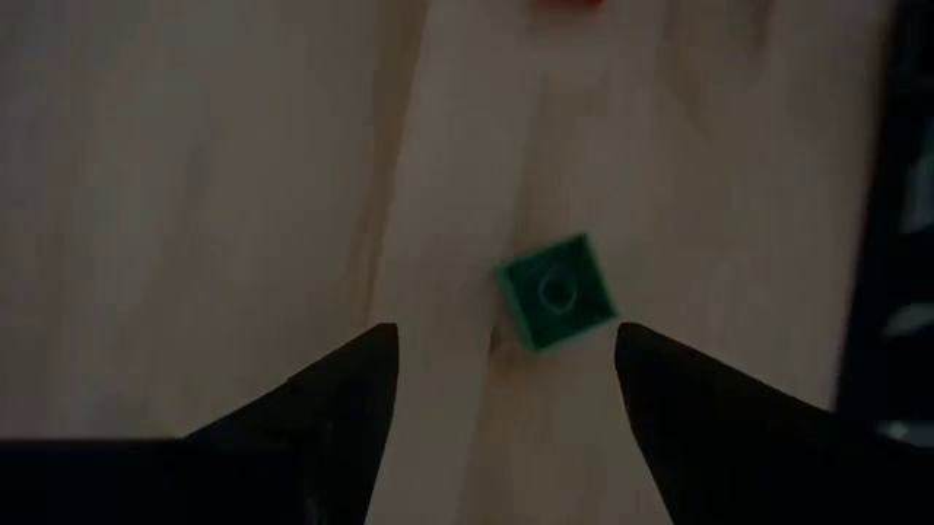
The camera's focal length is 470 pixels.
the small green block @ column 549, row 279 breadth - 3.2 cm
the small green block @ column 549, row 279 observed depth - 16.0 cm
